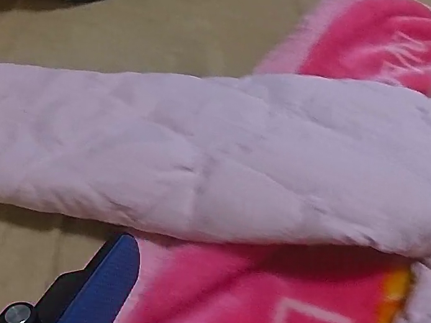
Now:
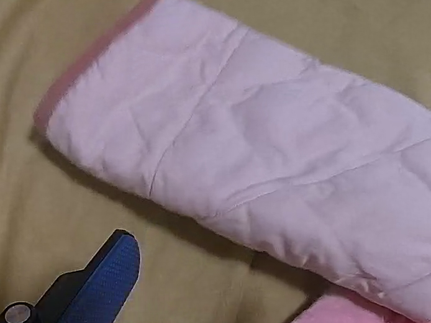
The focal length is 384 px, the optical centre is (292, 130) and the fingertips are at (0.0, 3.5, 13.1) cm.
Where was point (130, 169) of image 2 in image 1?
out of view
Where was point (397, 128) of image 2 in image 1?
[156, 100]
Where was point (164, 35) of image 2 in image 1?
out of view
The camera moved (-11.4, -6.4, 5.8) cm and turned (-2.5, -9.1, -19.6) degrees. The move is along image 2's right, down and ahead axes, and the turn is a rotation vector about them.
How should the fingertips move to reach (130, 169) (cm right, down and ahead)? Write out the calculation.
Same point in image 1: out of view, so can't triangulate
Estimated depth: about 17.5 cm
Right of the camera: about -8.0 cm
Down from the camera: about 1.9 cm
From the fingertips = (right, down, depth) - fingertips = (-8.0, 1.9, 17.5) - (0.0, 3.5, 13.1) = (-8.0, -1.6, 4.4) cm
If I closed now, would that point be between the fingertips? no
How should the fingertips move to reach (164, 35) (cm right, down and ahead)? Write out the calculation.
Same point in image 1: out of view, so can't triangulate
Estimated depth: about 23.2 cm
Right of the camera: about -8.2 cm
Down from the camera: about -6.2 cm
From the fingertips = (right, down, depth) - fingertips = (-8.2, -6.2, 23.2) - (0.0, 3.5, 13.1) = (-8.2, -9.7, 10.1) cm
If I closed now, would that point be between the fingertips? no
